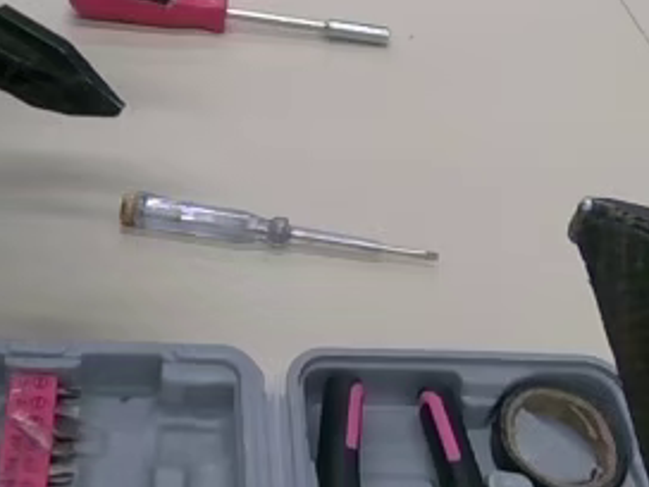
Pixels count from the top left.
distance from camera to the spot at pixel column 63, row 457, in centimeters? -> Estimated at 29.8 cm.
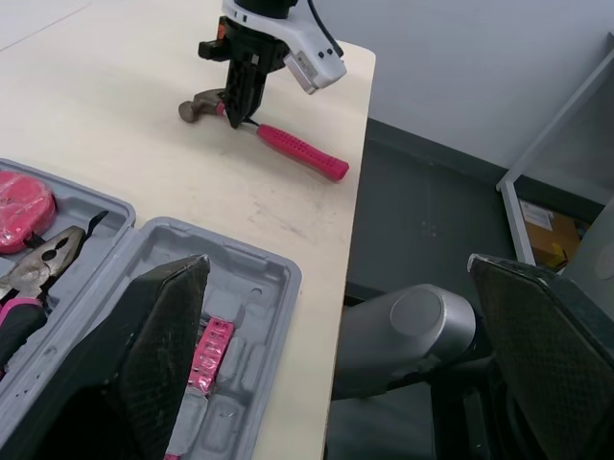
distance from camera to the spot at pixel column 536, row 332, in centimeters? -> Estimated at 7.3 cm.
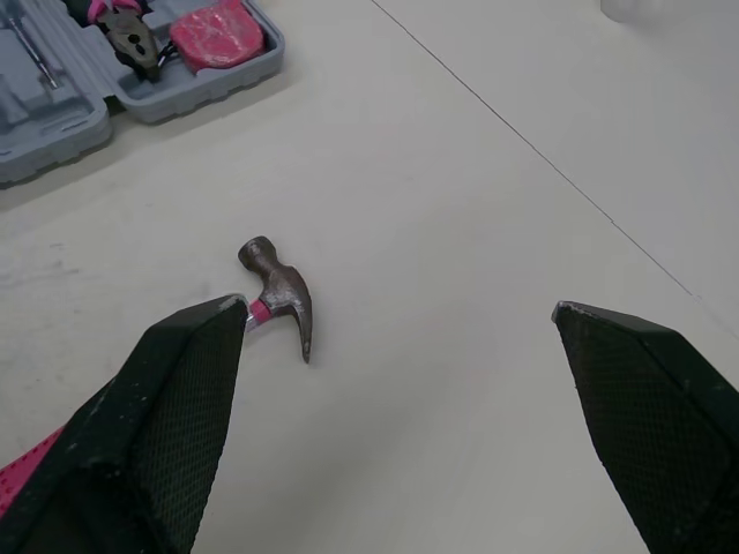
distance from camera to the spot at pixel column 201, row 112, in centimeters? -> Estimated at 29.8 cm.
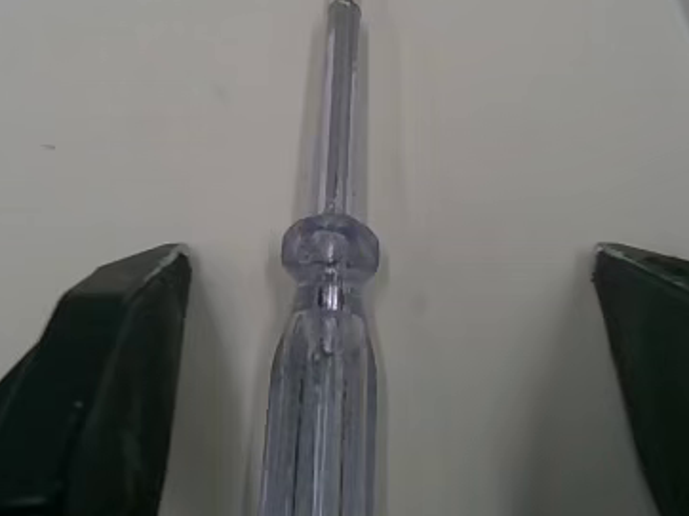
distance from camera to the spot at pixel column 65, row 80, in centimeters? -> Estimated at 11.5 cm.
